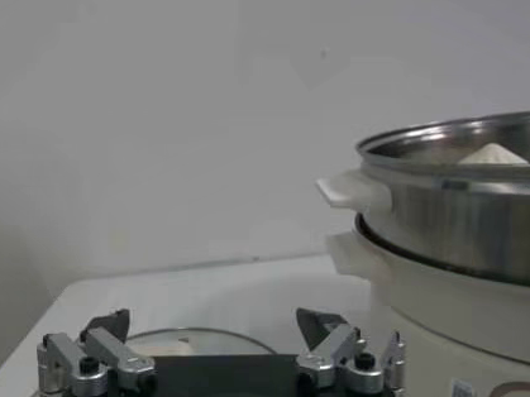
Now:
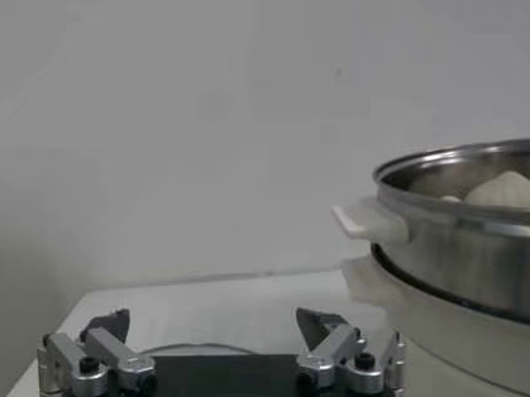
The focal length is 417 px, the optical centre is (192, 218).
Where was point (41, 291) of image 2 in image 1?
[23, 282]
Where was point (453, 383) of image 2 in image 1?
[439, 352]
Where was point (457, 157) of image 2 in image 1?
[439, 133]
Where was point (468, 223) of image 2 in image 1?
[452, 184]
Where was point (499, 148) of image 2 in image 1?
[480, 123]
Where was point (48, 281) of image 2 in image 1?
[31, 272]
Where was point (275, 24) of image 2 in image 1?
[257, 5]
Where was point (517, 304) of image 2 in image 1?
[502, 264]
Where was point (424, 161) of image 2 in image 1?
[407, 137]
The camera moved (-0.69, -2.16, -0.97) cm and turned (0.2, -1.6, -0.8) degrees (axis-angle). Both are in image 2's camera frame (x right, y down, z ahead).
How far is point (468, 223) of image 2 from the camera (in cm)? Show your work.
Match in image 1: (452, 184)
Lens distortion: small
With the camera's turn undone = (452, 184) rotated by (-0.2, 1.6, 0.8) degrees = (469, 189)
Disparity in y = 189 − 223 = -34 px
Pixels from centre = 189 − 218 = -29 px
Depth = (focal length × move down − pixels from centre × move ahead) ÷ disparity = (417 × (-2.16) − (-29) × (-0.97)) ÷ (-34) = (-900.72 − 28.13) ÷ (-34) = -928.85 ÷ (-34) = 27.3 cm
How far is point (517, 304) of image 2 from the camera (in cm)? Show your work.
Match in image 1: (502, 264)
Lens distortion: too large to triangulate
Depth ≈ 25.4 cm
